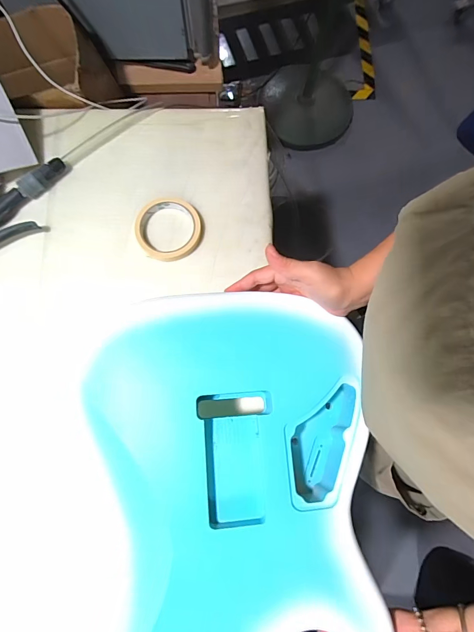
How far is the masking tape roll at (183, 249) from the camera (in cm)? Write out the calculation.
Edge pixels: (134, 230), (203, 230)
Actual size ≈ 10.2 cm
Size in the image = 203 − 134 = 69 px
Focal length ≈ 340 px
Distance from the camera = focal length × actual size ÷ size in the image = 340 × 10.2 ÷ 69 = 50.3 cm
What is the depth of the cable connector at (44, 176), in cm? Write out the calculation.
Edge pixels: (20, 194), (64, 162)
Actual size ≈ 8.1 cm
Size in the image = √((64 − 20)² + (194 − 162)²) = 54 px
Distance from the camera = focal length × actual size ÷ size in the image = 340 × 8.1 ÷ 54 = 51.0 cm
